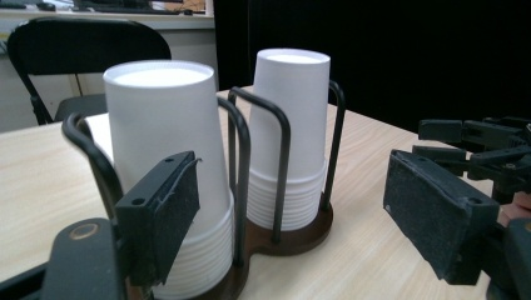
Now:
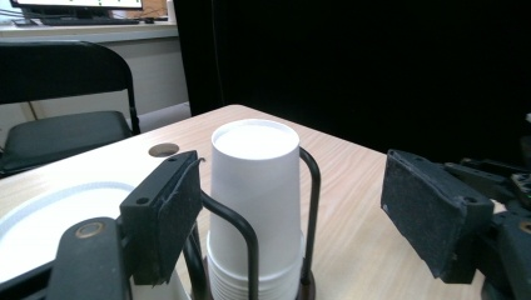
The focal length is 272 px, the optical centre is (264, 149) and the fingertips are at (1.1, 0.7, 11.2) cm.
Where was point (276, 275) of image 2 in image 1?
[302, 180]
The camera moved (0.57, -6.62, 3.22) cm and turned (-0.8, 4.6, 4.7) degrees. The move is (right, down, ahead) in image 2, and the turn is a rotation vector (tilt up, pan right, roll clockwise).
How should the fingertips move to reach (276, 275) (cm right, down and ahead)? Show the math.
In image 1: (302, 180)
Lens distortion: small
Without the rotation = (302, 180) rotated by (0.8, -4.6, -4.7) degrees = (282, 174)
Disparity in y = 174 − 275 = -101 px
Pixels from centre = 174 − 149 = 25 px
Depth = (focal length × move down − pixels from centre × move ahead) ÷ disparity = (272 × (-6.62) − 25 × 3.22) ÷ (-101) = (-1800.64 − 80.5) ÷ (-101) = -1881.14 ÷ (-101) = 18.6 cm
Right of the camera = (x − centre x) × depth ÷ focal length = (276 − 264) × 18.6 ÷ 272 = 0.8 cm
Down from the camera = (y − centre y) × depth ÷ focal length = (275 − 149) × 18.6 ÷ 272 = 8.6 cm
From the fingertips = (right, down, depth) − fingertips = (0.8, 8.6, 18.6) − (1.1, 0.7, 11.2) = (-0.3, 7.9, 7.4) cm
Between the fingers? no
